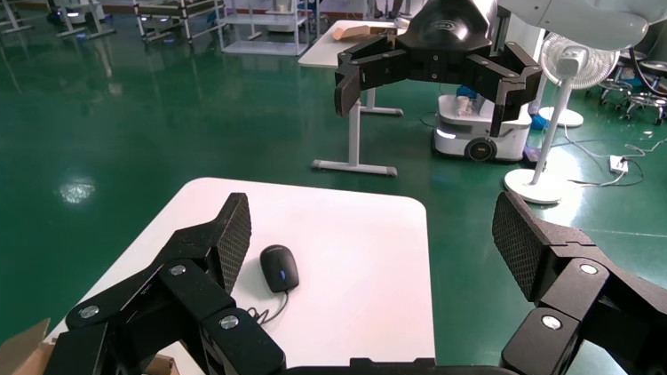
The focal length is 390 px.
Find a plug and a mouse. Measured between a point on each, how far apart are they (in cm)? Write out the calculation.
Plug: pixel (619, 165), depth ≈ 225.2 cm
Mouse: pixel (277, 259), depth ≈ 64.5 cm
Offset across the image ≈ 171.8 cm
Depth offset = 225.2 − 64.5 = 160.7 cm
Straight-line distance = √(offset across the image² + depth offset²) = √(171.8² + 160.7²) = 235.2 cm
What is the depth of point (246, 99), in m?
2.908
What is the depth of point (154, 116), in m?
2.631
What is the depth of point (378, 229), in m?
0.785
